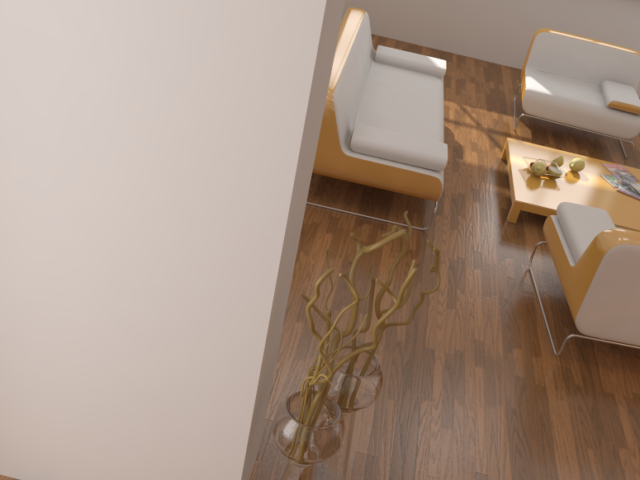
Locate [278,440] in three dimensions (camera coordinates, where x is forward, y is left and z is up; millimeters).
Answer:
(1974, 111, -540)

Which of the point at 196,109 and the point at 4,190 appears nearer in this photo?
the point at 196,109

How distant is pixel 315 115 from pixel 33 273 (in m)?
0.82

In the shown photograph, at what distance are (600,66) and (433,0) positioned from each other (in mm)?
1911

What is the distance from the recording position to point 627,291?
9.98 ft

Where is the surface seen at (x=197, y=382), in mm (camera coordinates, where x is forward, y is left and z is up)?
(1955, 325, -379)

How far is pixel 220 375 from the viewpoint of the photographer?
6.33 ft

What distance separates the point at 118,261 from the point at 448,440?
1521 millimetres

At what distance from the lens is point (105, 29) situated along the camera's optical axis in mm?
1514

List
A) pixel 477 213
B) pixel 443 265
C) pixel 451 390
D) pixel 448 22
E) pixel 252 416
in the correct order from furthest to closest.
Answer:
pixel 448 22, pixel 477 213, pixel 443 265, pixel 451 390, pixel 252 416

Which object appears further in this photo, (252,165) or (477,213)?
(477,213)

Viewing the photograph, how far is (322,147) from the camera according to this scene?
390 centimetres

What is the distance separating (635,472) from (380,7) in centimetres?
550

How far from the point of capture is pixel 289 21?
1.44 meters

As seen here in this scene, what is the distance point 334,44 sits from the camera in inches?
68.3

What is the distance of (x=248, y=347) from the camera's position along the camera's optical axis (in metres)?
1.87

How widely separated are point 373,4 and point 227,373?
596cm

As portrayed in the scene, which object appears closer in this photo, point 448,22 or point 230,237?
point 230,237

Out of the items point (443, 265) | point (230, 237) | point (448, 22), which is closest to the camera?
point (230, 237)

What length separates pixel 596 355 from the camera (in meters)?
3.37

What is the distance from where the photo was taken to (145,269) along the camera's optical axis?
1.80m

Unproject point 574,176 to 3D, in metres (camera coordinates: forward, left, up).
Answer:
(4.74, -1.66, 0.41)

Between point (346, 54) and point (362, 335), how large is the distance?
1.95 m
